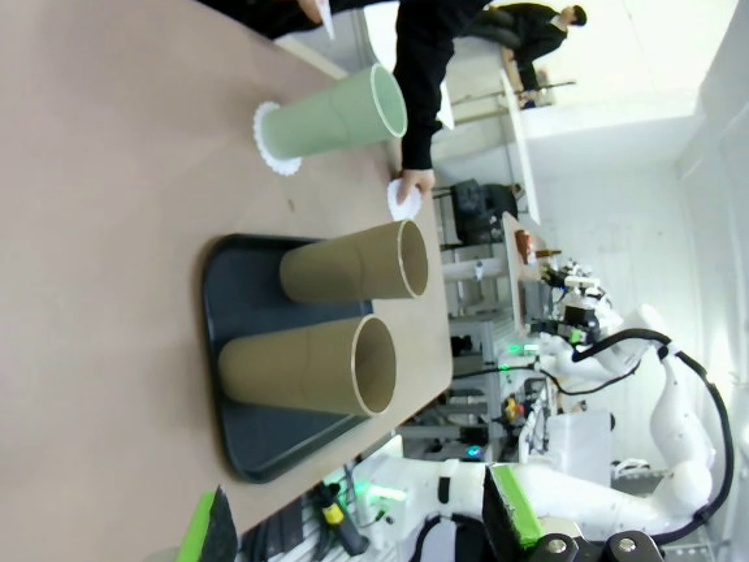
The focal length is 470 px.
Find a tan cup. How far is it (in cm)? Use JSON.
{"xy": [334, 367], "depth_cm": 36.5}
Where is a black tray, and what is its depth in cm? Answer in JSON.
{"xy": [268, 440], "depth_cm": 50.5}
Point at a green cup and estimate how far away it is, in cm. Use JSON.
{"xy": [360, 111], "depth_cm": 46.9}
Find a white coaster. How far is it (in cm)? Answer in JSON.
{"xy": [285, 167], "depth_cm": 57.9}
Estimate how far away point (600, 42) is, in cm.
334.6
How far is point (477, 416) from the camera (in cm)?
246.4
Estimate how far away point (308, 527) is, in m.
0.788
